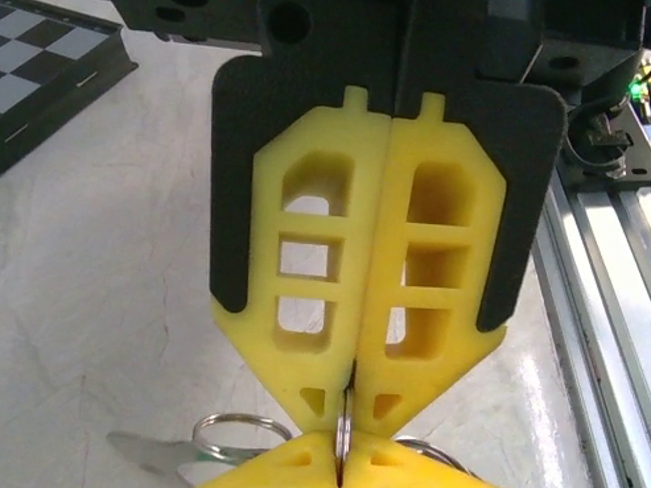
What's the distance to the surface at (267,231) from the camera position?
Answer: approx. 0.081 m
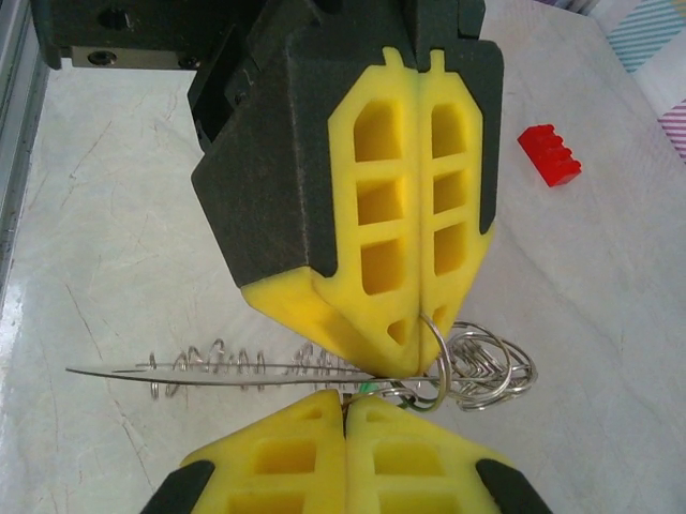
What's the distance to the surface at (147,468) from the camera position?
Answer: approx. 0.210 m
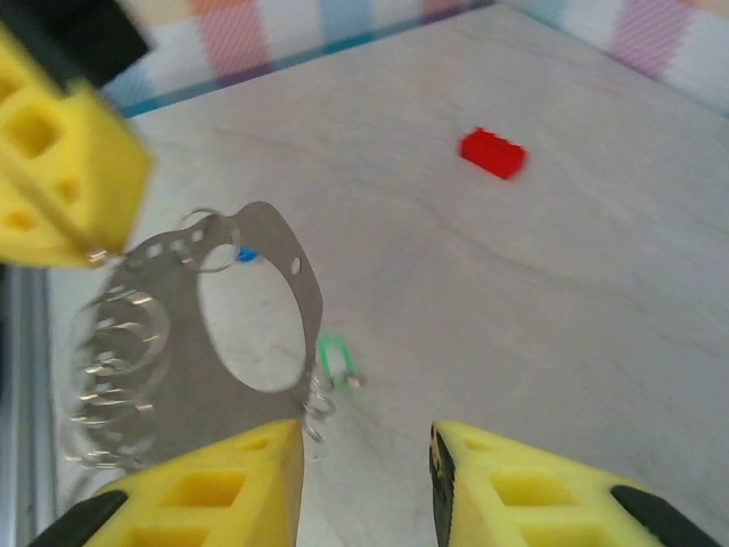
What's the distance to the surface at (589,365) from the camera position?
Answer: approx. 0.320 m
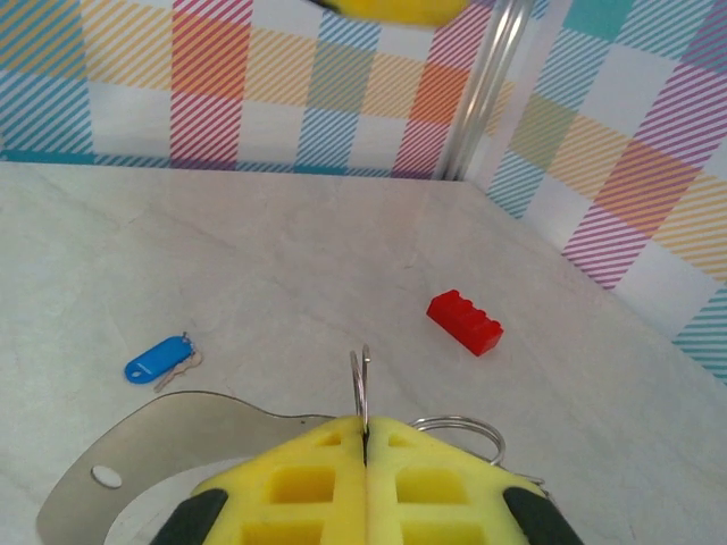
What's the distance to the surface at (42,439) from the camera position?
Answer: approx. 0.242 m
